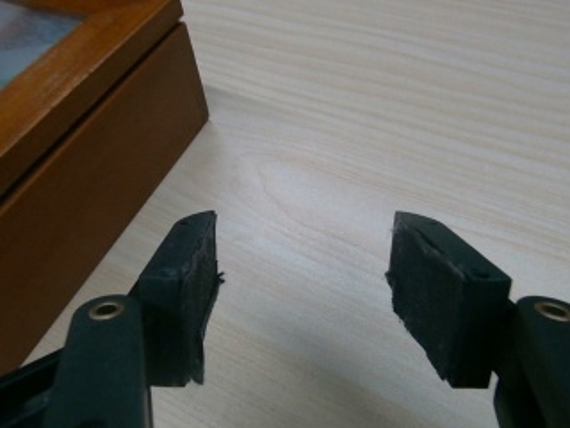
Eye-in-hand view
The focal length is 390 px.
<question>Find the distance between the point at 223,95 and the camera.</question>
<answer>8.0 in</answer>
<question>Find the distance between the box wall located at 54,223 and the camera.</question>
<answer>5.0 in</answer>
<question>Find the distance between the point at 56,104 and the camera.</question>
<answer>4.4 in</answer>
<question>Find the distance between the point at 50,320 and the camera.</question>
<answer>5.5 in</answer>
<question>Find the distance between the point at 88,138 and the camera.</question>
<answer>5.0 in</answer>
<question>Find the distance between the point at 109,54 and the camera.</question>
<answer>4.9 in</answer>
